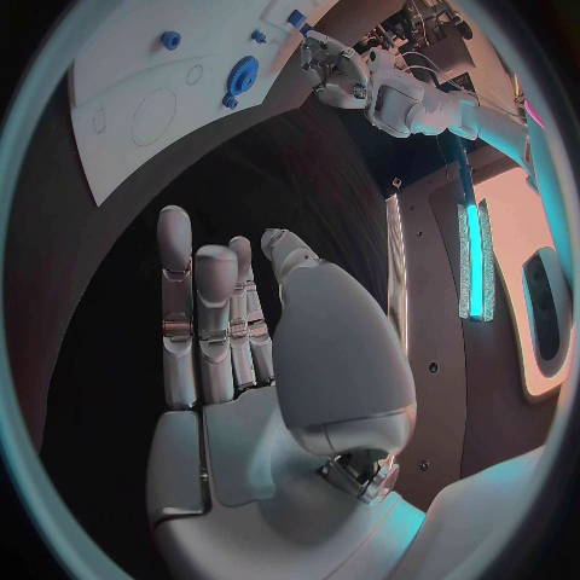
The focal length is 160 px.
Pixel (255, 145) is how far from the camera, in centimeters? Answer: roughly 80.4 cm
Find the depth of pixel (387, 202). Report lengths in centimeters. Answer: roughly 273.4 cm
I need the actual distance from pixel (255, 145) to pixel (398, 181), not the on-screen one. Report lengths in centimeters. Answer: roughly 337.2 cm
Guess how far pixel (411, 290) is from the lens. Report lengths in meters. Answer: roughly 1.492 m
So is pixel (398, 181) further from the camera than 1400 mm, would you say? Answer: yes
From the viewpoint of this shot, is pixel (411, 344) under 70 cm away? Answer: no
